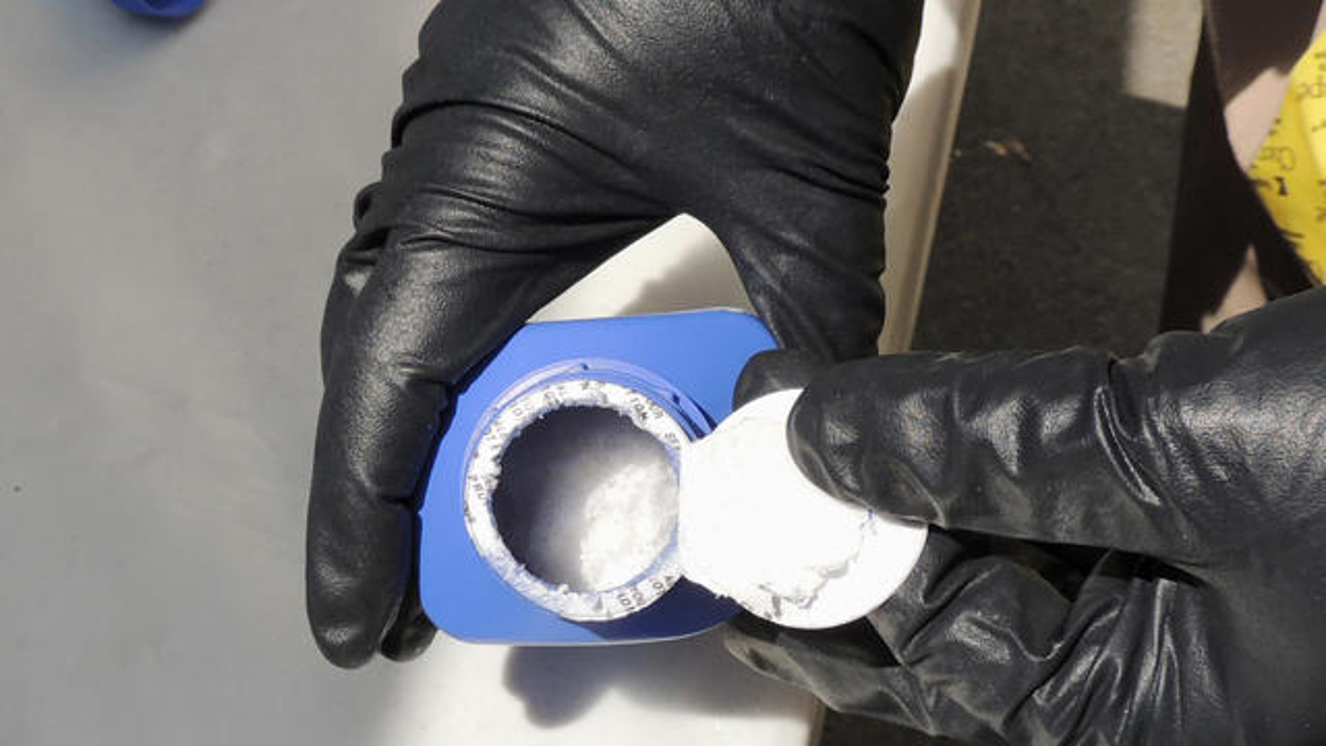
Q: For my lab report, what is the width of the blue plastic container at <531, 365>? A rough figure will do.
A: 0.07 m.
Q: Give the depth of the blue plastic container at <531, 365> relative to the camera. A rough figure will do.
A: 0.34 m.
